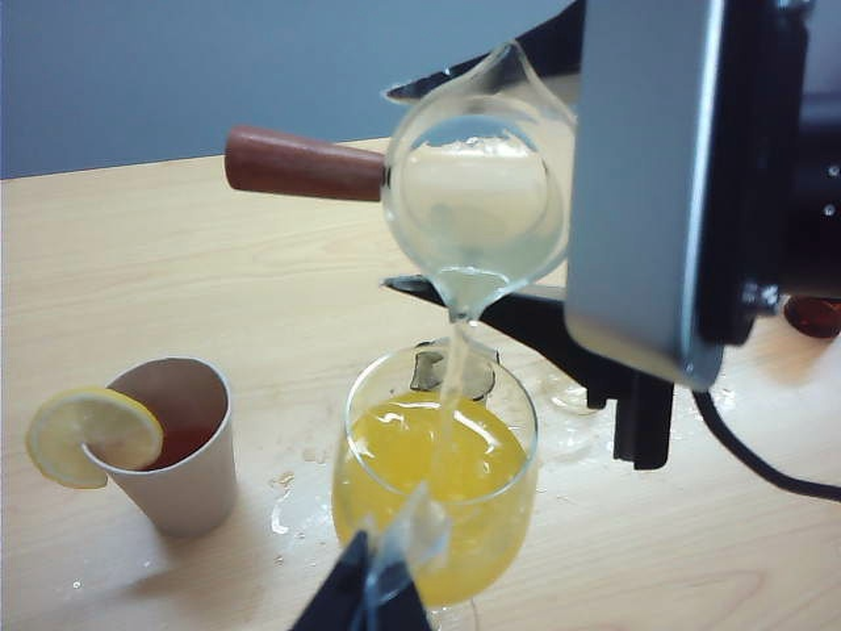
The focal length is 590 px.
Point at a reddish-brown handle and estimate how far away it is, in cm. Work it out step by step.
Position in the image: (267, 161)
Opposite edges: (224, 155), (381, 173)
Apparent size = √((381 - 224)² + (173 - 155)²) = 158 px
Physical size ≈ 4.5 cm
Depth = focal length · physical size / apparent size = 590 · 4.5 / 158 = 16.8 cm
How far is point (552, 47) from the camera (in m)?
0.171
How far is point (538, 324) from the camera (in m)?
0.184
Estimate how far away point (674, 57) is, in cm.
9.1
